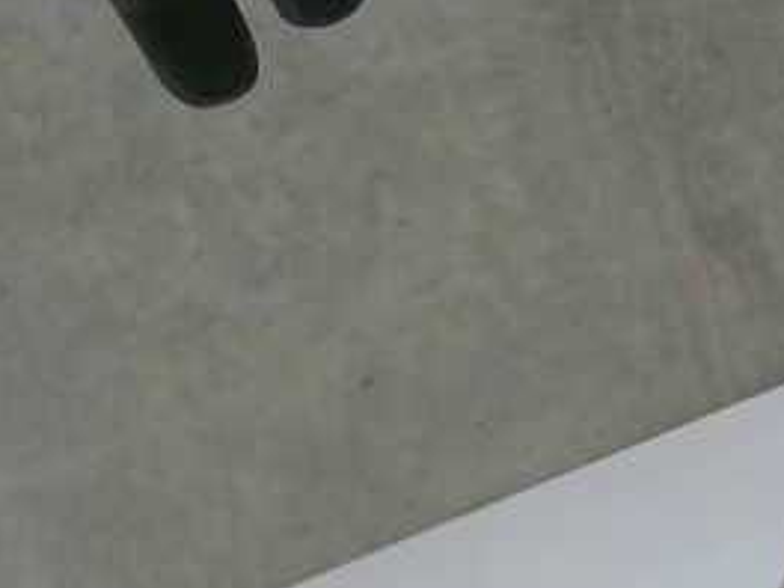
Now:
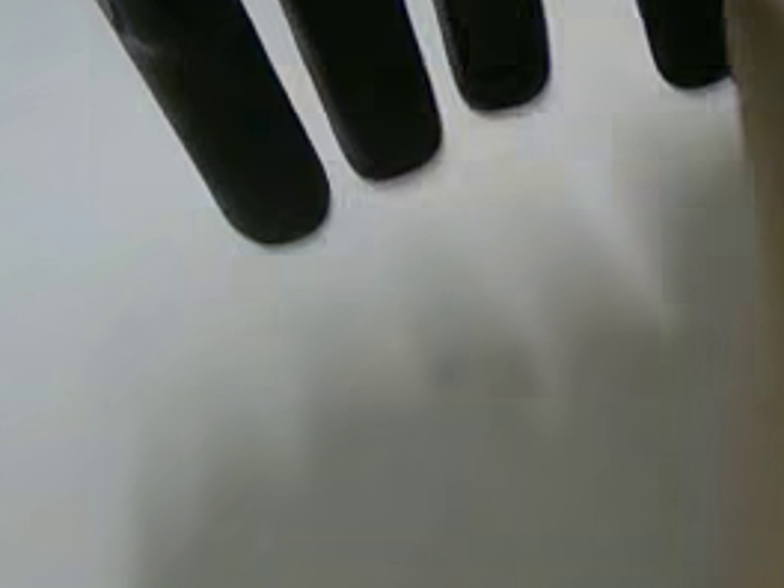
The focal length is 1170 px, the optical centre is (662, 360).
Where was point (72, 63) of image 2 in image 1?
out of view
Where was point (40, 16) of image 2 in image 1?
out of view
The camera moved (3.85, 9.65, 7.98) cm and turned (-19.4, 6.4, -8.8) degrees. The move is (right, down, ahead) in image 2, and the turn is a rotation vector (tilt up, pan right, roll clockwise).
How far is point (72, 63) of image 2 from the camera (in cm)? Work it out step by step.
Match in image 1: out of view, so can't triangulate
Depth ≈ 47.1 cm
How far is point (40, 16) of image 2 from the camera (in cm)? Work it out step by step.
Match in image 1: out of view, so can't triangulate
Depth ≈ 49.9 cm
